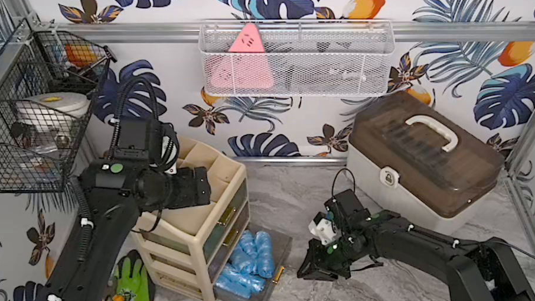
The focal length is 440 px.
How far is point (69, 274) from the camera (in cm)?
47.6
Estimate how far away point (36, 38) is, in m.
0.937
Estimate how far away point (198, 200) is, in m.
0.757
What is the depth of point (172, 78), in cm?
108.5
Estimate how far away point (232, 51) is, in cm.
91.6
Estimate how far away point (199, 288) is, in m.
0.902
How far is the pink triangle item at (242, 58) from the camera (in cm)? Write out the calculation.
Physical size ≈ 11.9 cm
Edges: (242, 29), (242, 88)
Size in pixels = 88 − 29 = 59 px
Depth = focal length × physical size ÷ size in pixels = 440 × 11.9 ÷ 59 = 88.7 cm
